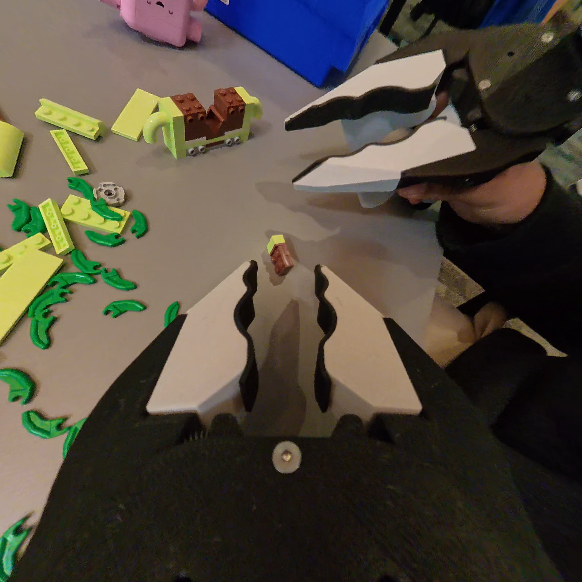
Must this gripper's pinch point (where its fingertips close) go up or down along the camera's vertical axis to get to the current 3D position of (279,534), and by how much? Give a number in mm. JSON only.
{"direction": "down", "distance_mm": 55}

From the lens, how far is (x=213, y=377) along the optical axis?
0.07 m

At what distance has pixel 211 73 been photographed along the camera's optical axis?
0.22m

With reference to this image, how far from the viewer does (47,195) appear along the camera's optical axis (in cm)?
14.2

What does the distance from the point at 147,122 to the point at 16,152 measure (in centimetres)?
7.4

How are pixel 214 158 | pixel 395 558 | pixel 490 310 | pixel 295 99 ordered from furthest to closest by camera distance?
1. pixel 490 310
2. pixel 295 99
3. pixel 214 158
4. pixel 395 558

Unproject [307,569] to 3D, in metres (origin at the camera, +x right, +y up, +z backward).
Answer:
(0.002, -0.043, -0.037)

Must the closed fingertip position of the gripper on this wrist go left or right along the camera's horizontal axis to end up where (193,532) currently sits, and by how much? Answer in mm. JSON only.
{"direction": "left", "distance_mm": 16}

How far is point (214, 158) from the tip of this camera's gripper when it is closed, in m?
0.11

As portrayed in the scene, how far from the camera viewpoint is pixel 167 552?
0.04 meters

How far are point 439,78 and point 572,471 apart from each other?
0.756ft

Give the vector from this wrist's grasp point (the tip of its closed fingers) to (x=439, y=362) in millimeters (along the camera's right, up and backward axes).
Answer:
(130, -77, -61)

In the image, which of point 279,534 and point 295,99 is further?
point 295,99

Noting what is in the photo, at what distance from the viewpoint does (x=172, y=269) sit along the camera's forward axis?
0.495 ft

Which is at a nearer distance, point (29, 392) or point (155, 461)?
point (155, 461)

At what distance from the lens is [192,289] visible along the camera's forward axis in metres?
0.15

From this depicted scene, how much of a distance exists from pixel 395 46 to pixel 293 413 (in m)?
0.52

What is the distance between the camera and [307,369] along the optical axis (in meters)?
0.16

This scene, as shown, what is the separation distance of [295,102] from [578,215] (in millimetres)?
261

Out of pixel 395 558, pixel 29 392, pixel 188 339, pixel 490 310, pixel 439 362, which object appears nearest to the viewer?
pixel 395 558

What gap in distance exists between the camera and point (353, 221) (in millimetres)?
216

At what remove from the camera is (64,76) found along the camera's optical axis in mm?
171

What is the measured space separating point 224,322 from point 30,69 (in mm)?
232

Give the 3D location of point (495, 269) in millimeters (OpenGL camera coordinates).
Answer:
(199, 21, -237)

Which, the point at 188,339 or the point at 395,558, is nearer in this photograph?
the point at 395,558

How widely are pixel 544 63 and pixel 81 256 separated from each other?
0.27 metres

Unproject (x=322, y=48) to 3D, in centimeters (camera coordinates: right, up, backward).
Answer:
(3.1, 23.4, -23.5)
